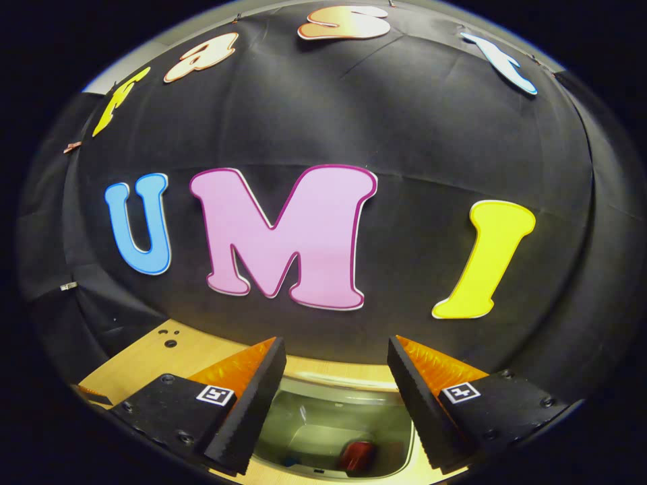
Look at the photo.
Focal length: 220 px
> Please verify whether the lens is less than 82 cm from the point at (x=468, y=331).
Yes
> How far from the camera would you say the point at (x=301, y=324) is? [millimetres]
About 467 mm from the camera.
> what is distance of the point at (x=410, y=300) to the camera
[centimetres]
About 38.8 cm from the camera.
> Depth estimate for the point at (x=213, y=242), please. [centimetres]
I'd estimate 40.4 cm.
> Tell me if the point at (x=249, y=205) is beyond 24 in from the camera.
No
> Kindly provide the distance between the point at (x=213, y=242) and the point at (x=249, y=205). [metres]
0.128 m
